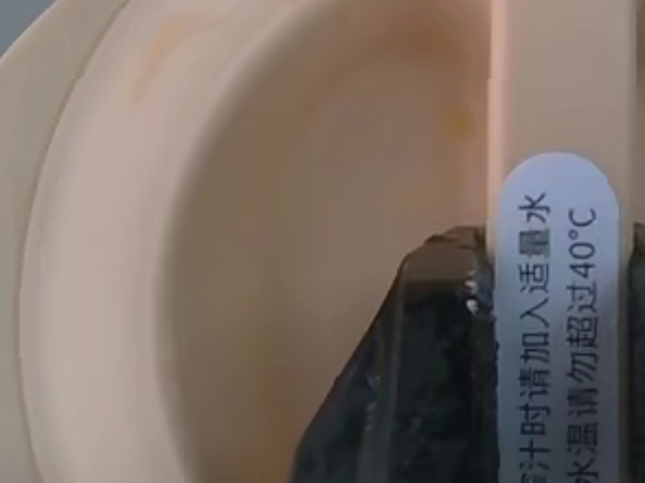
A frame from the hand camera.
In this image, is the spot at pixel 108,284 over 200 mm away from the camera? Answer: No.
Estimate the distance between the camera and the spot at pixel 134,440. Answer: Looks like 98 mm.
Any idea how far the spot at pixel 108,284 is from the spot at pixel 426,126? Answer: It comes to 42 mm.
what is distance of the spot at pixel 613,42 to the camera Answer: About 94 mm from the camera.
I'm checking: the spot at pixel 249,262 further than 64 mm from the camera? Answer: Yes.
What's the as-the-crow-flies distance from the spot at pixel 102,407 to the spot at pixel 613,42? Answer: Approximately 70 mm.
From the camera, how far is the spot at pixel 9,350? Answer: 104 mm from the camera.
